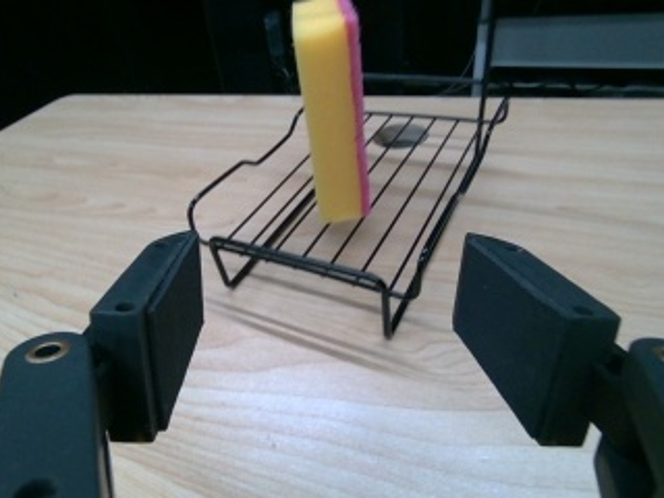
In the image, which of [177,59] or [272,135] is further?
[177,59]

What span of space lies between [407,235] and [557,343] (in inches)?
9.26

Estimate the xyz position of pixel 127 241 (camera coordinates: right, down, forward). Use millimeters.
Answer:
(-161, -6, 341)

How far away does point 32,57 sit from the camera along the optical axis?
43.82 inches

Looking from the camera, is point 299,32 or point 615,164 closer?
point 299,32

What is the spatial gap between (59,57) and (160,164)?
3.468 feet

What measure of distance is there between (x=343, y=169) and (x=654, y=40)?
60.28 inches

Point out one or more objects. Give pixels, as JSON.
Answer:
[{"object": "black wire rack", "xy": [341, 235]}]

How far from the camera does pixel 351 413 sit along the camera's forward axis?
0.698 ft

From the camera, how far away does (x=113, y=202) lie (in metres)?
0.392

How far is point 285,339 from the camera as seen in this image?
0.250 m

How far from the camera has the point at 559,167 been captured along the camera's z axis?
0.349m

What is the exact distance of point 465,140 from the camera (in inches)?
15.60

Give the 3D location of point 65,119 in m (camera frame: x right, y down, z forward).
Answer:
(-0.363, -0.177, 0.581)

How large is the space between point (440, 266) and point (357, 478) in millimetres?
137

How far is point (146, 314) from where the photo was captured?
70 millimetres

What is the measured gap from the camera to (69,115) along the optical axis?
588 mm

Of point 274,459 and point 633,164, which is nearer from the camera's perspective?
point 274,459
